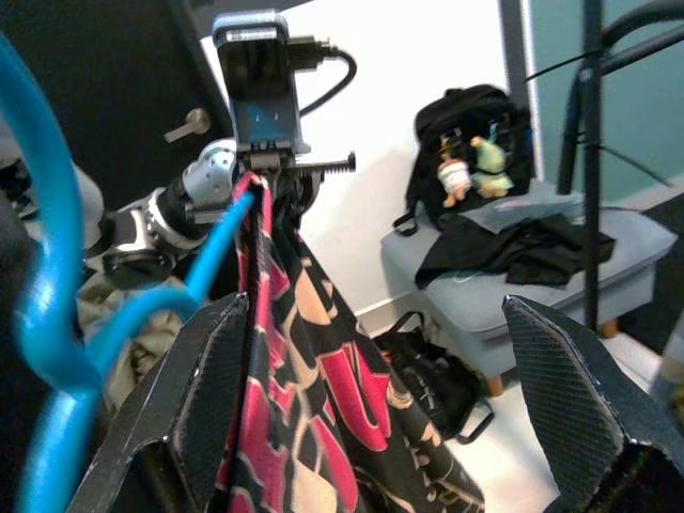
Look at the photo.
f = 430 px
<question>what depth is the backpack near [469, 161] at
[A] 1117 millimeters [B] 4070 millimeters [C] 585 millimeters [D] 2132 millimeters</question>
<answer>[A]</answer>
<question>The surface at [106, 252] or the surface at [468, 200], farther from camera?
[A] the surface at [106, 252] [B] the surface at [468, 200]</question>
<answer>[B]</answer>
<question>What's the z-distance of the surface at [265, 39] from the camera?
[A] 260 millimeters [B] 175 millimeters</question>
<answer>[A]</answer>
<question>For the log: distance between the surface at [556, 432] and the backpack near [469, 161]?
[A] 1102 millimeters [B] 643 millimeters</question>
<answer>[A]</answer>
